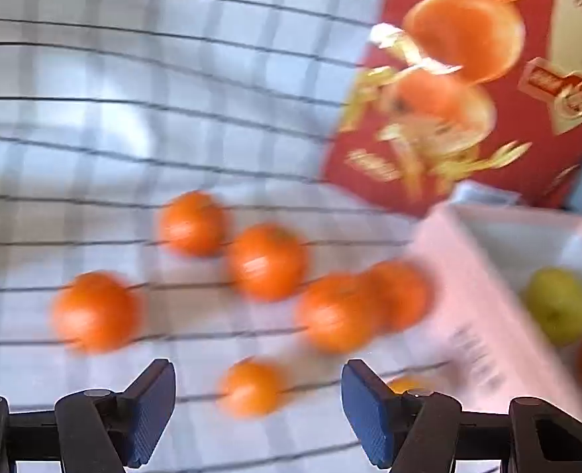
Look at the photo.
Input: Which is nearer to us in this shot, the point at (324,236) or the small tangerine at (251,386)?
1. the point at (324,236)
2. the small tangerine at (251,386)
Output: 2.
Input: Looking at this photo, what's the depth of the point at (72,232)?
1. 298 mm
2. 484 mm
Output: 1.
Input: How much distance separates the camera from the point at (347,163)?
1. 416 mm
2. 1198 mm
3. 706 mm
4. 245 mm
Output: 1.
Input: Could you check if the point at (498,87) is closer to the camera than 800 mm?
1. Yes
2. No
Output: 1.
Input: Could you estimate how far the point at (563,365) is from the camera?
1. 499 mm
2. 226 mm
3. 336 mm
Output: 3.
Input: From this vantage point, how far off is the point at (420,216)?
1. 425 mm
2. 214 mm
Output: 1.
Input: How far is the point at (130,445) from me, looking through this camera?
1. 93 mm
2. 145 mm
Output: 1.
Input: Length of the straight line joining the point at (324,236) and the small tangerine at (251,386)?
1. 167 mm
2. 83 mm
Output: 1.
